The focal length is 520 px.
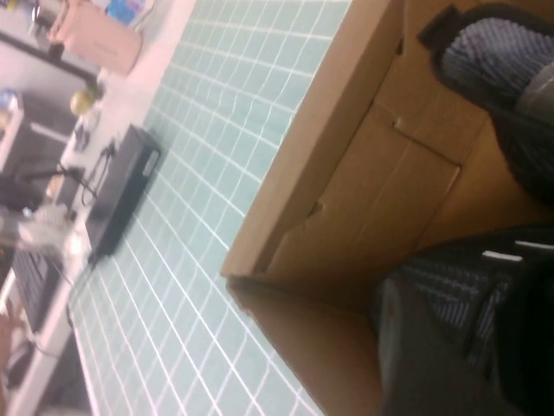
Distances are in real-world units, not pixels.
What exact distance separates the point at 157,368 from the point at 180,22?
732mm

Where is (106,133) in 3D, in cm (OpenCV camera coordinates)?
(-42.6, -21.7, 132.9)

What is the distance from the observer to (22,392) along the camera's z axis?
45.69 inches

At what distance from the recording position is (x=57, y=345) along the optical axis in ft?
3.735

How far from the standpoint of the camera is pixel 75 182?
4.670 ft

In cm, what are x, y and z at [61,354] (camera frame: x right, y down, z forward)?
(-46.4, 29.2, 114.8)

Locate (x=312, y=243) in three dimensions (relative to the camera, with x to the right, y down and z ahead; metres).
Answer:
(0.023, 0.015, 0.322)

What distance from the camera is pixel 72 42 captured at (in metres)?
1.277

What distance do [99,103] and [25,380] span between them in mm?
765

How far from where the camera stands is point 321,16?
0.598 metres

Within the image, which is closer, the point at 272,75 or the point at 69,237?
the point at 272,75

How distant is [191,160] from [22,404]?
29.26 inches

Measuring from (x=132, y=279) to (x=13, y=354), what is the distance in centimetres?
68.8

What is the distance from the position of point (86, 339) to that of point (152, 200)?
10.60 inches

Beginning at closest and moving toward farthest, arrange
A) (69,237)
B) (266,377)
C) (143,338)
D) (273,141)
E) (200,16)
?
(266,377) → (273,141) → (143,338) → (200,16) → (69,237)

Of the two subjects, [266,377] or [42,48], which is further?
[42,48]

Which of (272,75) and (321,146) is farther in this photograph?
(272,75)

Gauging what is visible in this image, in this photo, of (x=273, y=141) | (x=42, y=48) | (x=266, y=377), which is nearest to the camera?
(x=266, y=377)

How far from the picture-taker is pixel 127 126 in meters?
1.184

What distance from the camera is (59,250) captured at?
1.272 meters

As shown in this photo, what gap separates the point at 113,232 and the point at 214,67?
33.5 cm

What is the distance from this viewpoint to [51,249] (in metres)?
1.272

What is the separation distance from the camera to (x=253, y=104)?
672 millimetres
